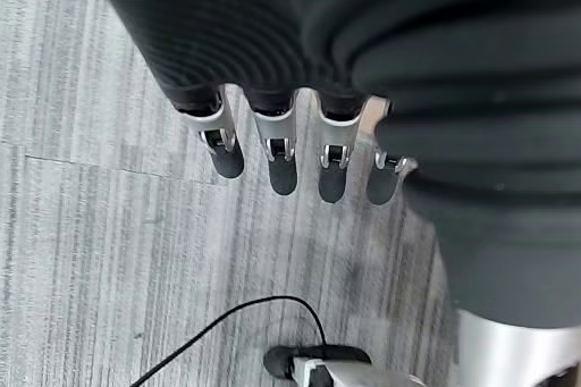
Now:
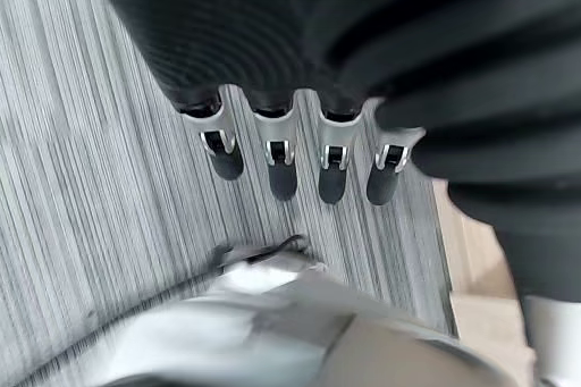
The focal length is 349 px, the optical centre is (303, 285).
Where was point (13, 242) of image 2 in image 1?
[97, 251]
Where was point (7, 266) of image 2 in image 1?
[83, 270]
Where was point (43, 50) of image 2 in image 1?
hidden
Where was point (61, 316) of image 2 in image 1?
[112, 332]
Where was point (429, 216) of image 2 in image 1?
hidden
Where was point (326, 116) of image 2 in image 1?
on the gripper
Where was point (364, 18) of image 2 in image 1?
on the gripper
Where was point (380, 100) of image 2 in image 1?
on the gripper
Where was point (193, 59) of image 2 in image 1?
on the gripper
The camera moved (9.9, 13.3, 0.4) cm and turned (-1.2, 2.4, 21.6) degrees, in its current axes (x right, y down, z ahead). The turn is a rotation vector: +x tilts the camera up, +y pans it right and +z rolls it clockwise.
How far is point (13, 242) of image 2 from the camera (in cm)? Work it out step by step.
In image 1: (97, 251)
Lens distortion: small
Without the rotation = (97, 251) rotated by (1.2, -2.4, -21.6) degrees = (78, 326)
Parallax in y = 326 - 242 = 84 px
Pixels from centre = 326 - 285 = 41 px
Depth = (focal length * move down - pixels from centre * move ahead) / parallax = (349 * 13.3 - 41 * 0.4) / 84 = (4641.7 - 16.4) / 84 = 4625.3 / 84 = 55.1 cm
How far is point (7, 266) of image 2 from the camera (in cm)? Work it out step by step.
In image 1: (83, 270)
Lens distortion: small
Without the rotation = (83, 270) rotated by (1.2, -2.4, -21.6) degrees = (72, 349)
Parallax in y = 349 - 266 = 83 px
Pixels from centre = 349 - 285 = 64 px
Depth = (focal length * move down - pixels from centre * move ahead) / parallax = (349 * 13.3 - 64 * 0.4) / 83 = (4641.7 - 25.6) / 83 = 4616.1 / 83 = 55.6 cm
